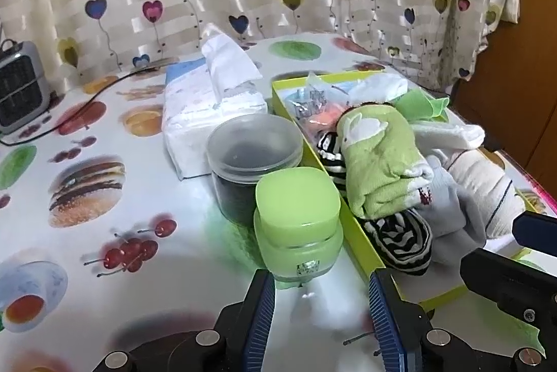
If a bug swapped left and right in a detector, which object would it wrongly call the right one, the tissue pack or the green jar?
the tissue pack
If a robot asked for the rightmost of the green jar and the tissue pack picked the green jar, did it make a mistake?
no
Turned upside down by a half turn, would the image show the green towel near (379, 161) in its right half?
no
